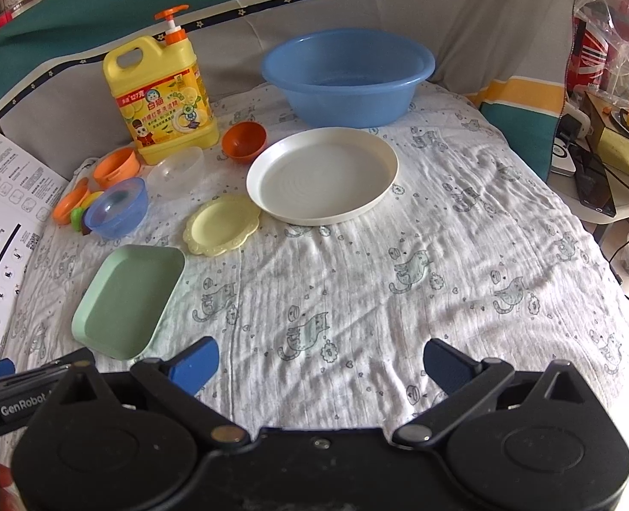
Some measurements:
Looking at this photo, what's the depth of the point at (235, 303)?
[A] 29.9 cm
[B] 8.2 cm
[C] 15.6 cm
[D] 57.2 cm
A
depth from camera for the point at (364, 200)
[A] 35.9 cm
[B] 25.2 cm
A
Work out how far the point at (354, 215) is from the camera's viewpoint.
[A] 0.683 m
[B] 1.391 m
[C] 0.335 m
C
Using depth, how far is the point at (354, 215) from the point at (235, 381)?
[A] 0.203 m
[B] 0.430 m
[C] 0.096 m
A
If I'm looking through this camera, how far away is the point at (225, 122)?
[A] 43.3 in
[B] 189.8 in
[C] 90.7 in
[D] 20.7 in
D
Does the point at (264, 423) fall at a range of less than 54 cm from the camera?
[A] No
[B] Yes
B
